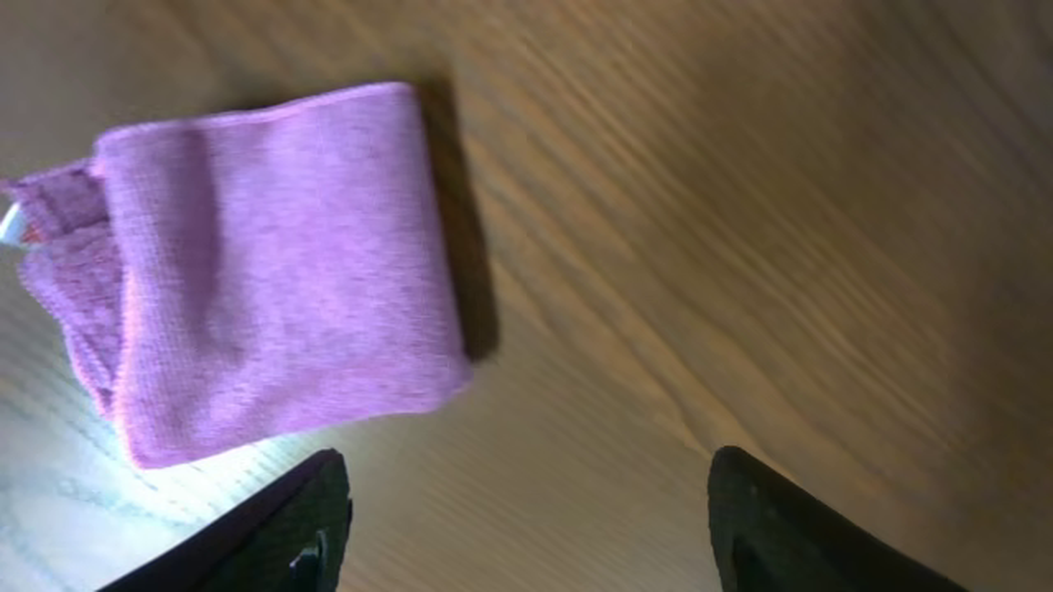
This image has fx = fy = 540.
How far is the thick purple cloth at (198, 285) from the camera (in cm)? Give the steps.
Physical span ≈ 14.8 cm
Edge pixels: (53, 314), (442, 238)
Span in the image = √((442 - 53)² + (314 - 238)²) = 396 px
Depth = focal length × physical span / span in the image = 540 × 14.8 / 396 = 20.2 cm
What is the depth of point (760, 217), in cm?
23.9
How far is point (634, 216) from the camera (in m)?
0.236
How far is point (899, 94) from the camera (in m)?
0.231
